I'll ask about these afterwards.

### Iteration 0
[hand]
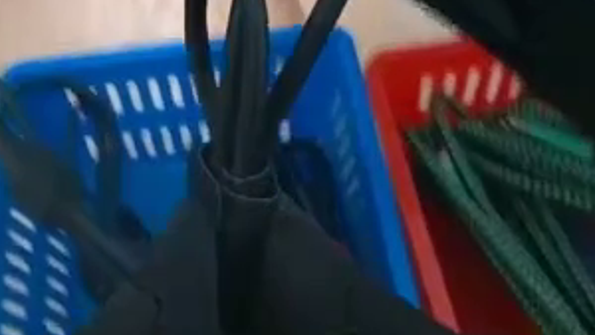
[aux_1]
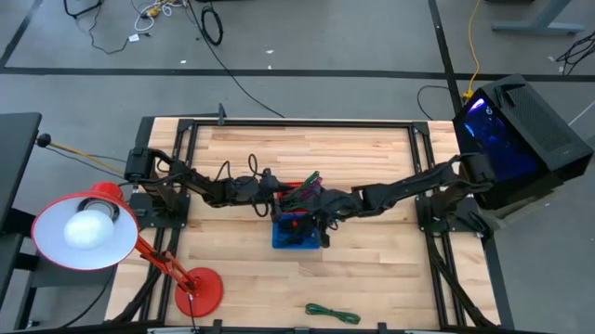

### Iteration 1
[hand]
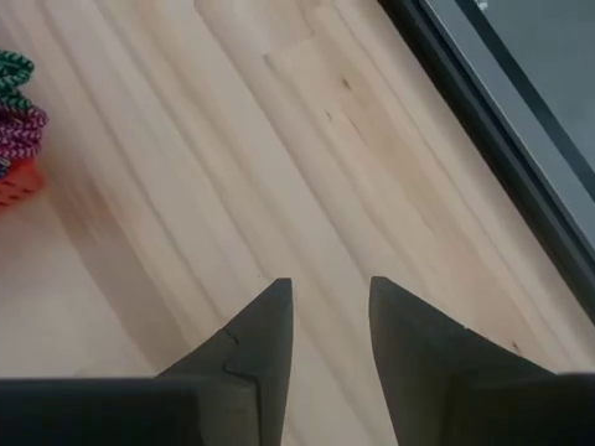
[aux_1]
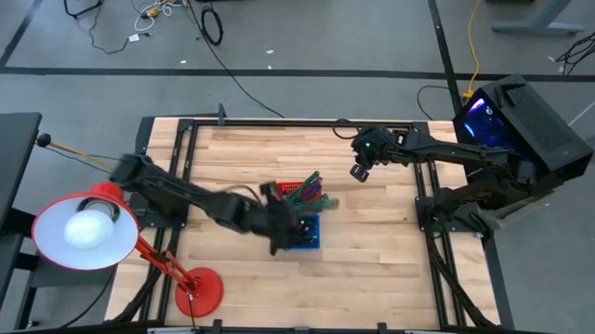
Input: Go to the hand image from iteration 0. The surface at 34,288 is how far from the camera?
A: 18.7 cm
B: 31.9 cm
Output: A
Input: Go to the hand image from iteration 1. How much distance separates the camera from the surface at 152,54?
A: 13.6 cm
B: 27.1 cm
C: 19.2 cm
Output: B
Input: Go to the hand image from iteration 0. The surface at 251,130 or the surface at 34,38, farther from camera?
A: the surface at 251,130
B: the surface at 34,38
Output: B
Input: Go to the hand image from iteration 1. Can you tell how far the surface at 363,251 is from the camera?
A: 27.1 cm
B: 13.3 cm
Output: A
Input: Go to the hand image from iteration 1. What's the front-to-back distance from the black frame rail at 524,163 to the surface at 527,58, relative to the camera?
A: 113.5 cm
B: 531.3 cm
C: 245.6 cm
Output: A
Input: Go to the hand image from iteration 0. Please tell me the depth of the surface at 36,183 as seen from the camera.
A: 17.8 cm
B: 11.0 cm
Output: A
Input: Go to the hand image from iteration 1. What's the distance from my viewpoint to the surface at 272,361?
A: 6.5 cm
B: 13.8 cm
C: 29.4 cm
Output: A
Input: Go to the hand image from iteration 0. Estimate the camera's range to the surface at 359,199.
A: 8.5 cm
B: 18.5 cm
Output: B
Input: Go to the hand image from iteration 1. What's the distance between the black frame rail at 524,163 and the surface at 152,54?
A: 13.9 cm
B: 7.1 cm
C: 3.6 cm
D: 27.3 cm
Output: D
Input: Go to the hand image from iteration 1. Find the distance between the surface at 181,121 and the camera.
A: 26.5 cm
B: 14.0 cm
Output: A
